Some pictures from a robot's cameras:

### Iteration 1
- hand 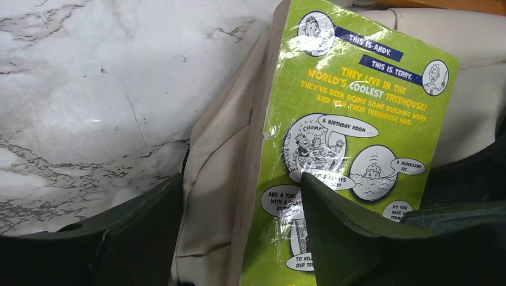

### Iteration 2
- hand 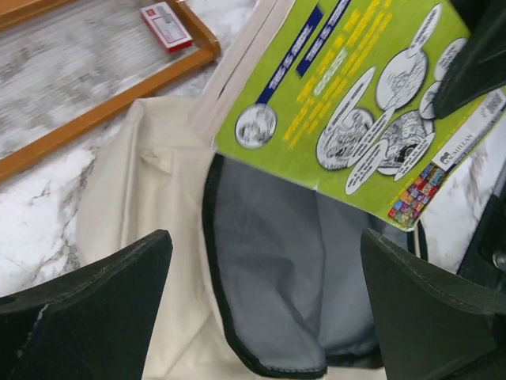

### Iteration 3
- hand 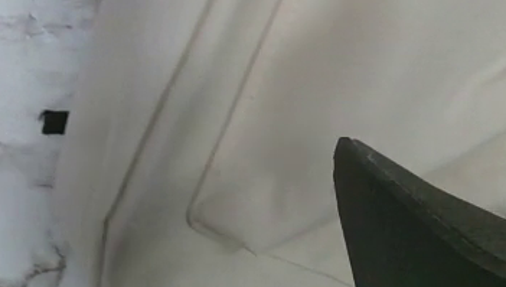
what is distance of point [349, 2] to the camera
20.2 centimetres
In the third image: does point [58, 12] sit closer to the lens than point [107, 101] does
no
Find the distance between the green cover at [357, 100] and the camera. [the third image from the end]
15.1 centimetres
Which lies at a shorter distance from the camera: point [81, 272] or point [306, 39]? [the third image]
point [306, 39]
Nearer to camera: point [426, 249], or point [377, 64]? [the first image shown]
point [426, 249]
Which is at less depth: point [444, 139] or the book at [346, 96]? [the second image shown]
the book at [346, 96]
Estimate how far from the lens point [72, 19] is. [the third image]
25.3 centimetres
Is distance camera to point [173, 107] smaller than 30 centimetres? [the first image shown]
yes
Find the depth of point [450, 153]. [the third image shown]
22.2 centimetres
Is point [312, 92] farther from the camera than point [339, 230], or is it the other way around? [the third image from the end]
point [312, 92]
